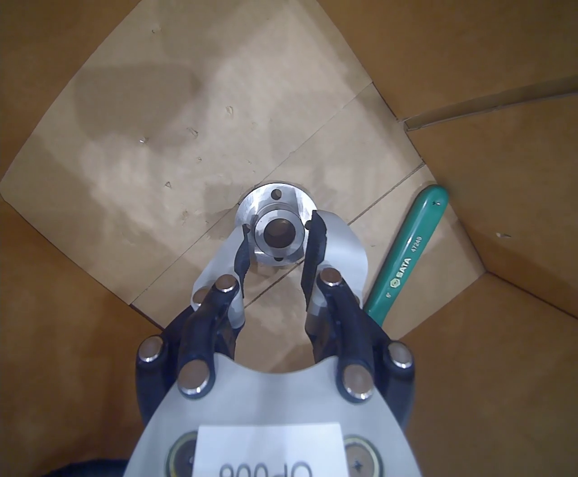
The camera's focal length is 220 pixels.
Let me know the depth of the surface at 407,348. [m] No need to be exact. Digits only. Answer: 0.07
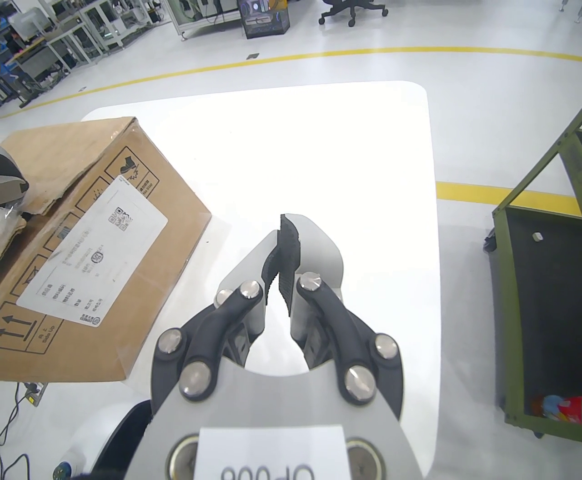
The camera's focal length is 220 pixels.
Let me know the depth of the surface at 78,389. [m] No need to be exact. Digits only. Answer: 0.25
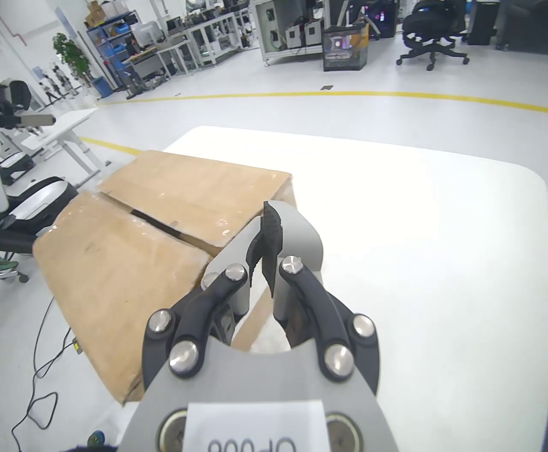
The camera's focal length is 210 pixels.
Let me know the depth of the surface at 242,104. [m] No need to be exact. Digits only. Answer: 2.50
